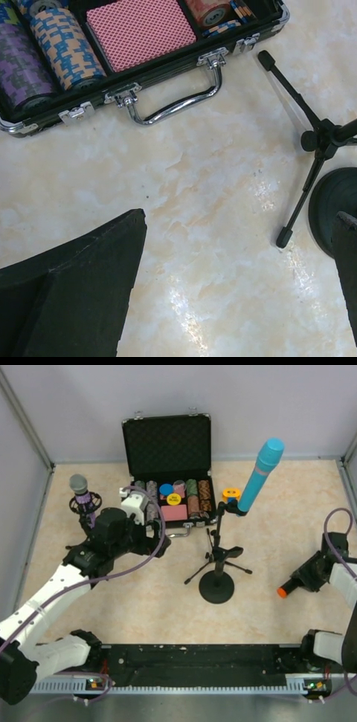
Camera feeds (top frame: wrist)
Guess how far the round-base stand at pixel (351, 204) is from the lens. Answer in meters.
0.326 meters

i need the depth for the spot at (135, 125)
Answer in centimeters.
33.5 centimeters

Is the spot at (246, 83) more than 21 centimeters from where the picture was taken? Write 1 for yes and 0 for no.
1

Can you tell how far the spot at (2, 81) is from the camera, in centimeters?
28.8 centimeters

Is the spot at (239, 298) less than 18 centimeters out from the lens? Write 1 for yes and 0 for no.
0

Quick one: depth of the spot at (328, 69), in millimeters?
365 millimeters

